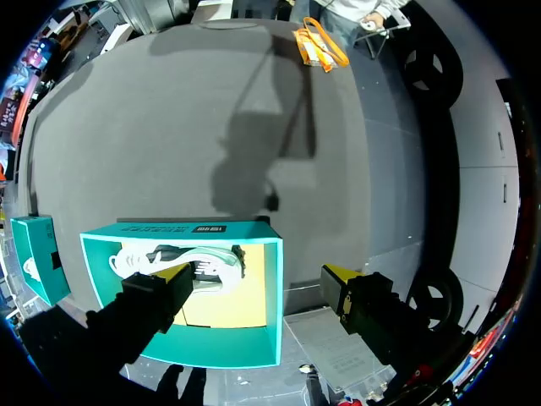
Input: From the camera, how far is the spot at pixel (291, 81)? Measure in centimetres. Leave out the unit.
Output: 36.8
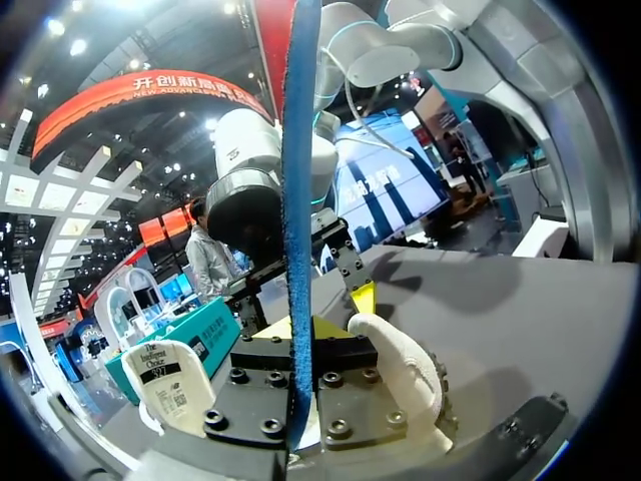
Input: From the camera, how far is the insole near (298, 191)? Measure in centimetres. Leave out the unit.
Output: 6.1
